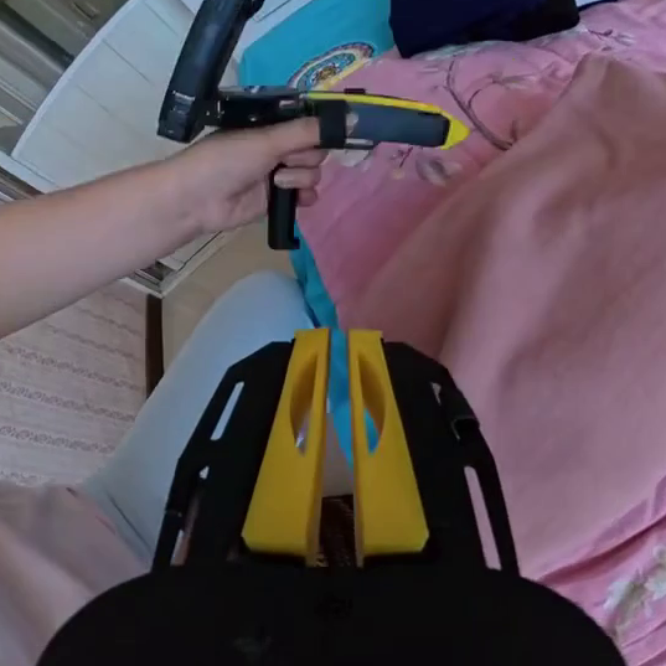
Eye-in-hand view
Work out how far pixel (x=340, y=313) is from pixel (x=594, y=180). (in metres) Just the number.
0.24
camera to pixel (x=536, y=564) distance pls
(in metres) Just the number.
0.15
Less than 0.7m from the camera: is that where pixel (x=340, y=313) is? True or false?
True
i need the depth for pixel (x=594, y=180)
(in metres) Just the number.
0.20
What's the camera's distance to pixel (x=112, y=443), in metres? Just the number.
0.96
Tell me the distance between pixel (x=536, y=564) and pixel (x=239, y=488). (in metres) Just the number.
0.19
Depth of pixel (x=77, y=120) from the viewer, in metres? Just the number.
0.76
